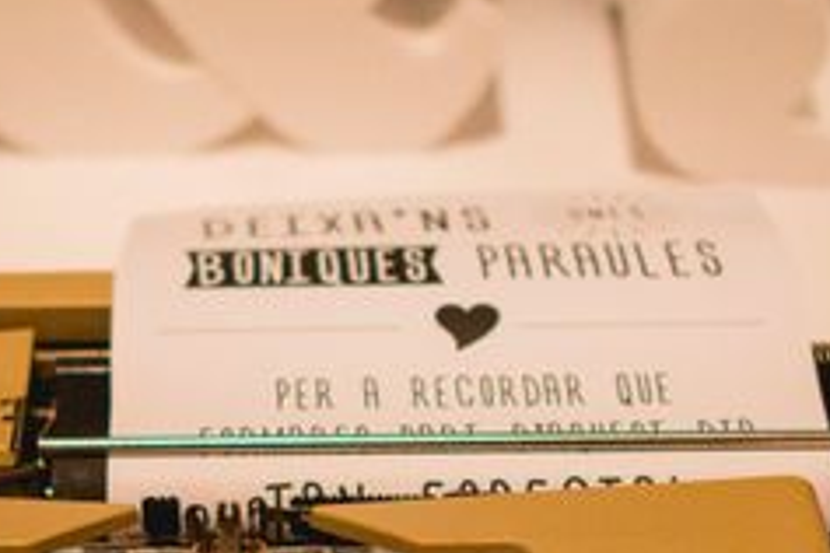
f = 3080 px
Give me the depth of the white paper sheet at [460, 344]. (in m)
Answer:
Approximately 0.853 m.
